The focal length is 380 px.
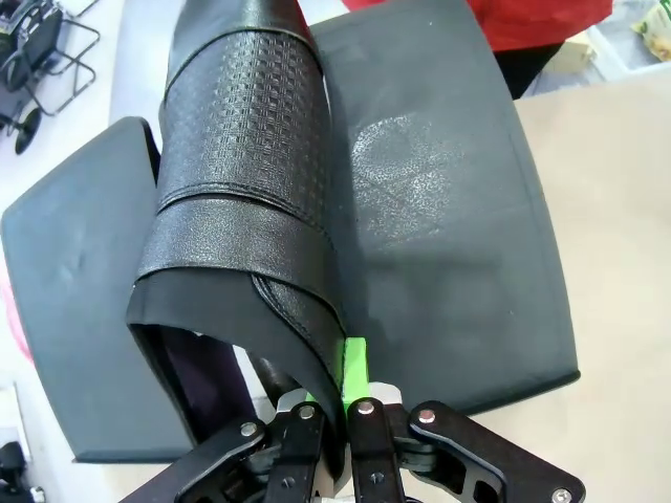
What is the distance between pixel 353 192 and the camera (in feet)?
0.679

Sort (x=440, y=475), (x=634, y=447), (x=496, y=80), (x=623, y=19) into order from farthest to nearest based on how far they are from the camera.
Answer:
(x=623, y=19) > (x=634, y=447) > (x=496, y=80) > (x=440, y=475)

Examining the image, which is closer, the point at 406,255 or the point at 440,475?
the point at 440,475

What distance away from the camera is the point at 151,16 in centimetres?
178.1

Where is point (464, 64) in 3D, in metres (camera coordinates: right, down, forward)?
(0.072, -0.110, 0.189)

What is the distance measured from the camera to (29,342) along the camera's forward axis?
26.8 cm

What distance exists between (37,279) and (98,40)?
99.83 inches

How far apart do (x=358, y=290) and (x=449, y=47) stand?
0.150 m

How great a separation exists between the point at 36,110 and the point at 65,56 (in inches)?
16.38

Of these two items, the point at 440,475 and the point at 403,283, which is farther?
the point at 403,283

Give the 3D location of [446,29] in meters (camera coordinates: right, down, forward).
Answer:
(0.063, -0.133, 0.188)

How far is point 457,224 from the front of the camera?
0.199 m

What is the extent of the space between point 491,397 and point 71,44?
3118mm

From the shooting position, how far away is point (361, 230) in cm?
20.8

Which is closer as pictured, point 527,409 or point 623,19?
point 527,409

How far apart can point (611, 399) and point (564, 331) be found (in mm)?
114

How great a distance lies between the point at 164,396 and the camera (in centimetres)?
24.1

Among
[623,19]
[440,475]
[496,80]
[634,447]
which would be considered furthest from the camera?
[623,19]

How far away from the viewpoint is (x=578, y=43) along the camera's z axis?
0.958 metres

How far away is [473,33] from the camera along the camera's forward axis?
0.186 metres

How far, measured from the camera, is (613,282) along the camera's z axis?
244 mm

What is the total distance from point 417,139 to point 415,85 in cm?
3.2

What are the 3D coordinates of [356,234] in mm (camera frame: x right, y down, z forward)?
(11, -13, 209)
